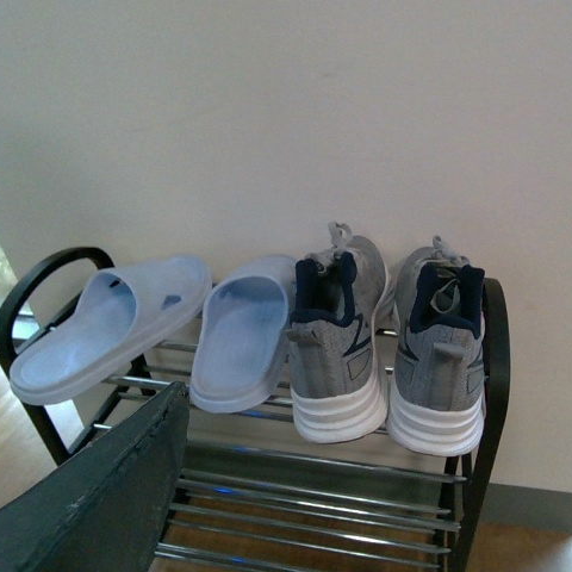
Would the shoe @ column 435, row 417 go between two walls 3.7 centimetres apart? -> No
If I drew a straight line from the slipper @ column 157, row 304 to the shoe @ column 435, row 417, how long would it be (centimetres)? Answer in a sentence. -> Going straight from the slipper @ column 157, row 304 to the shoe @ column 435, row 417 covers 31.5 centimetres.
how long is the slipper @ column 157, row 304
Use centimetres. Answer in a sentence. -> At its longest, the slipper @ column 157, row 304 measures roughly 23.7 centimetres.
